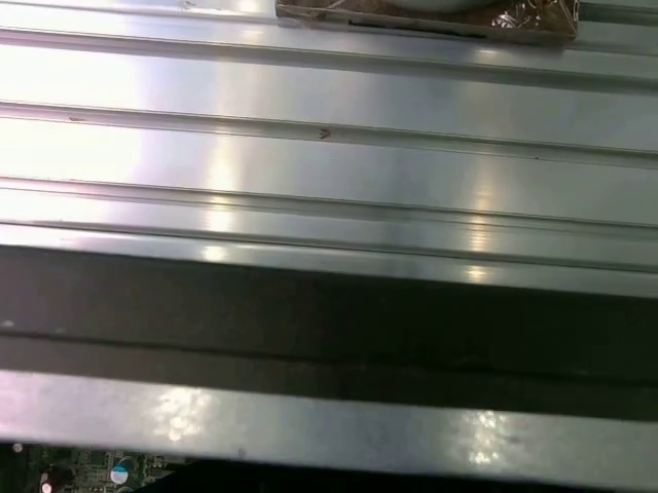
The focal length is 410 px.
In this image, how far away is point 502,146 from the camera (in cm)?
22.0

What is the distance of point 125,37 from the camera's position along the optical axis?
0.216m

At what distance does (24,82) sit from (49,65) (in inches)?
0.64

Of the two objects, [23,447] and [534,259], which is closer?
[23,447]

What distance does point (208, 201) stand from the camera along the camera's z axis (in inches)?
8.65

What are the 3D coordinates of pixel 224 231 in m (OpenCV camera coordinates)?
(-0.054, -0.010, 0.218)

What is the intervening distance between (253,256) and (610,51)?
0.734 feet

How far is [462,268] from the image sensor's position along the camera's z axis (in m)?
0.220

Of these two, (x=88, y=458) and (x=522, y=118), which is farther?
(x=522, y=118)

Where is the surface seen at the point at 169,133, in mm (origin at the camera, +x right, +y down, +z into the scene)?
(-84, -63, 218)

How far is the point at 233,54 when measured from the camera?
0.219 meters

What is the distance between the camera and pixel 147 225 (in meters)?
0.218

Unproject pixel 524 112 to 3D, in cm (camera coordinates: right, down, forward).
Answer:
(10.8, -7.5, 21.9)

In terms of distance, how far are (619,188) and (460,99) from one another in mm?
99

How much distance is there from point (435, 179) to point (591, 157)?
8.7cm

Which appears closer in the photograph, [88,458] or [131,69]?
[88,458]

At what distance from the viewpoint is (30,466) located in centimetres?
18.2

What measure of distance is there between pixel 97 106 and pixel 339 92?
0.425ft

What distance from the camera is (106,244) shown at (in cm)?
21.7

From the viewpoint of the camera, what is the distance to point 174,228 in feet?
0.714

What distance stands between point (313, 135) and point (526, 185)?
119mm
